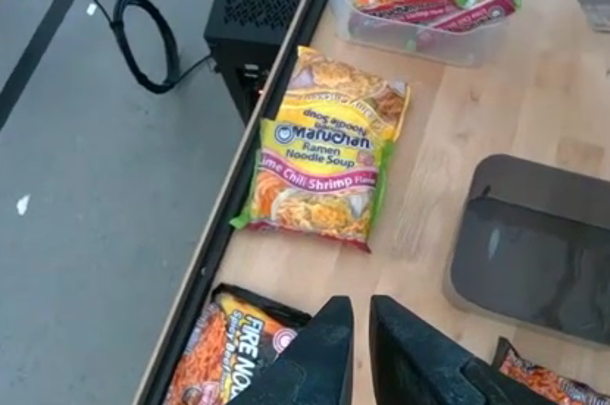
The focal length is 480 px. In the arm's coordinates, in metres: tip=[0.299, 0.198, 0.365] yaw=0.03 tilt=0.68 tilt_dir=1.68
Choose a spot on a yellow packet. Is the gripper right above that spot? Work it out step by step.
Yellow packet: pixel (322, 150)
Spot straight below the gripper: (364, 379)
Error right in the picture ≈ -0.035 m
Error up in the picture ≈ 0.215 m
Picture right, in the arm's axes = (cos(yaw), sin(yaw)) = (cos(0.03), sin(0.03)) = (1.000, 0.030)
Picture up, in the arm's axes = (-sin(yaw), cos(yaw)) = (-0.030, 1.000)
Move = error right × picture right + error up × picture up = -0.035 × (1.000, 0.030) + 0.215 × (-0.030, 1.000) = (-0.041, 0.214) m
Goal = tip + move = (0.299, 0.198) + (-0.041, 0.214) = (0.258, 0.412) m
Distance to move = √((-0.041)² + 0.214²) = 0.218 m
Lined up (within 0.02 m)? 0.218 ≥ 0.02, so no
